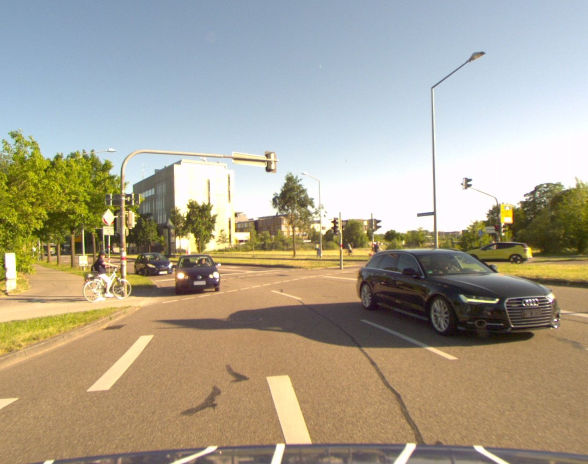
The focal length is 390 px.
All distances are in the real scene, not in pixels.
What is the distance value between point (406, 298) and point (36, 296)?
1377 cm

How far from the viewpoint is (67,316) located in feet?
31.7

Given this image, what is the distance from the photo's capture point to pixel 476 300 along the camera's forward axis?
6716 mm

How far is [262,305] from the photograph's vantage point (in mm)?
11102

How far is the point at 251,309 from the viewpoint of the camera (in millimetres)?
10731

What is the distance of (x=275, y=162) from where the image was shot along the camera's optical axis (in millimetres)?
17944

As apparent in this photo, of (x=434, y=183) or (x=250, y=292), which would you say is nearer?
(x=250, y=292)

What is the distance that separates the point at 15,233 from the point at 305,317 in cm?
2085

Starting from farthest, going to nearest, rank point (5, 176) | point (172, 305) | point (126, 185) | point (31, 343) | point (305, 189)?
point (305, 189), point (126, 185), point (5, 176), point (172, 305), point (31, 343)

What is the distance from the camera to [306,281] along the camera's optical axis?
58.0ft

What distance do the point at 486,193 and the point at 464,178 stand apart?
173 inches

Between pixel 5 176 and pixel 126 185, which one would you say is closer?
pixel 5 176

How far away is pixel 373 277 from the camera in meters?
8.86

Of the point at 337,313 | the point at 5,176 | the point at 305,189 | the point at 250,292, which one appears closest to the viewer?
the point at 337,313

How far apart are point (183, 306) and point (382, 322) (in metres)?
6.33

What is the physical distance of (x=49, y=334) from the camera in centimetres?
750

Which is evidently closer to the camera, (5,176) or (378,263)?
(378,263)

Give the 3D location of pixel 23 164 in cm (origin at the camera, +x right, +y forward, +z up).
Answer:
(-1515, 2126, 371)

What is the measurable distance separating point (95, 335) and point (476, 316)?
7615 millimetres

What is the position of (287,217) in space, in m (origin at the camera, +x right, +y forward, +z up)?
(-1.02, 53.65, 1.87)

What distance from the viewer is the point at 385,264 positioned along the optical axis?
29.6ft

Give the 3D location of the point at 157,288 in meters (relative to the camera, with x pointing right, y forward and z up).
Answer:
(-6.19, 17.13, -2.55)

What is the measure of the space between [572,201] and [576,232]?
3.16 metres
